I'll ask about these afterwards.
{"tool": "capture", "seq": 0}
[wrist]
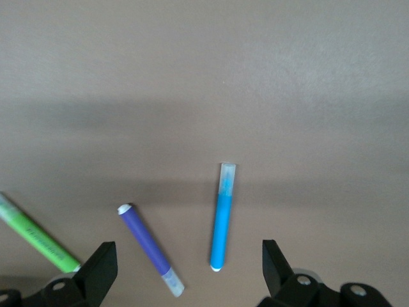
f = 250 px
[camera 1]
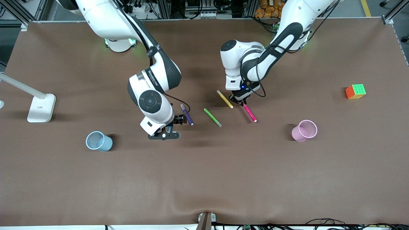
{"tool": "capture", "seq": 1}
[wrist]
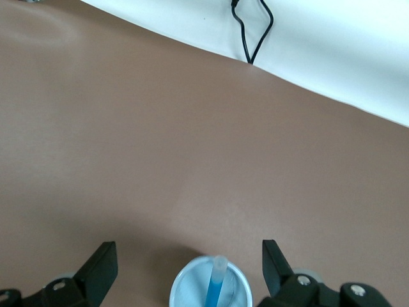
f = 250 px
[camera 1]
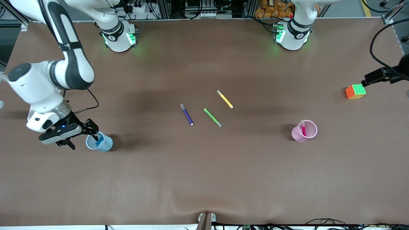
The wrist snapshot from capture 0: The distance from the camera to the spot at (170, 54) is 9.8 inches.
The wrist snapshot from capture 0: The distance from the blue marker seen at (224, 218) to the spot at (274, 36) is 7.8 inches.
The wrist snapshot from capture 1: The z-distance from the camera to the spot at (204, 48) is 19.1 inches.
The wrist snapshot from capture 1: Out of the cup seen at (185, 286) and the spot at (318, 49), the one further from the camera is the spot at (318, 49).
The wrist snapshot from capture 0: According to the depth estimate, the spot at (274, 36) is 9.6 inches from the camera.
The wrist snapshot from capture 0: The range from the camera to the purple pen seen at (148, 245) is 11.3 inches.
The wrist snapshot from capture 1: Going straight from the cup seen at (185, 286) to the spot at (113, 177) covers 7.8 inches.
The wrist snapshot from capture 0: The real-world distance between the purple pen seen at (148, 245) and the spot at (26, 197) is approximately 6.0 inches.
